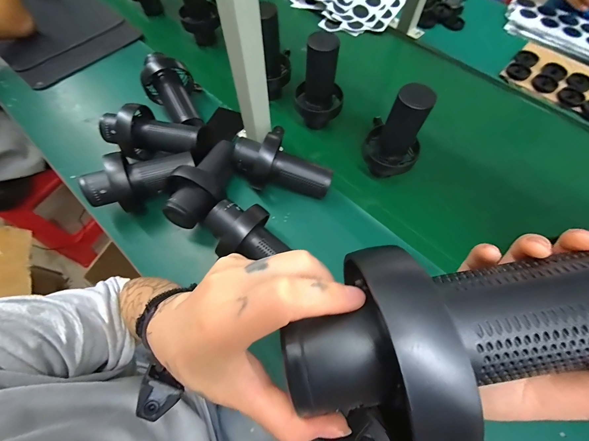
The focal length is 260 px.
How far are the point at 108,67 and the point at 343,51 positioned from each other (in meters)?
0.618

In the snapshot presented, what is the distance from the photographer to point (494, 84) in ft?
2.064

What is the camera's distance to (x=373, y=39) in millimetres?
720

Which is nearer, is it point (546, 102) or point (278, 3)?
point (546, 102)

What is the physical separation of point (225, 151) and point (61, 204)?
1192 mm

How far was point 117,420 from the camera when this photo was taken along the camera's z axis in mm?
248

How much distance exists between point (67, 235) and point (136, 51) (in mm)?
733

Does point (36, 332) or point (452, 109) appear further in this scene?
point (452, 109)

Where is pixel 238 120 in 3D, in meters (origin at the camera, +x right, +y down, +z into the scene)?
(-0.114, -0.205, 0.536)

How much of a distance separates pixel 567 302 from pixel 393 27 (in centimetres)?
81.3

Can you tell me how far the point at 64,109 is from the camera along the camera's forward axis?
0.588 m

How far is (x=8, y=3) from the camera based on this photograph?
63.3 centimetres

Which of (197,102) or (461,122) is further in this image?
(461,122)

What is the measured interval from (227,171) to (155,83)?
0.820ft

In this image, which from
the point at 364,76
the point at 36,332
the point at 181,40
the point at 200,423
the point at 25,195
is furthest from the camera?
the point at 25,195

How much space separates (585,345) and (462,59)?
78.3 cm

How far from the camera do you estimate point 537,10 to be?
0.679 metres

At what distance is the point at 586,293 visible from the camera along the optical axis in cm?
12.0

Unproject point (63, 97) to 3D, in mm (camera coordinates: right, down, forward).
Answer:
(-523, -280, 595)

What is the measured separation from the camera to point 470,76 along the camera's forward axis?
656 mm

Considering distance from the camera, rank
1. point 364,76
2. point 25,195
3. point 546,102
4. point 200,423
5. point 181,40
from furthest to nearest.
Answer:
point 25,195, point 364,76, point 181,40, point 546,102, point 200,423

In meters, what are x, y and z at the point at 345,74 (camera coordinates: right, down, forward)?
(0.151, -0.431, 0.775)

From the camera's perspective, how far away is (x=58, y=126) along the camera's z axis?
56.0cm
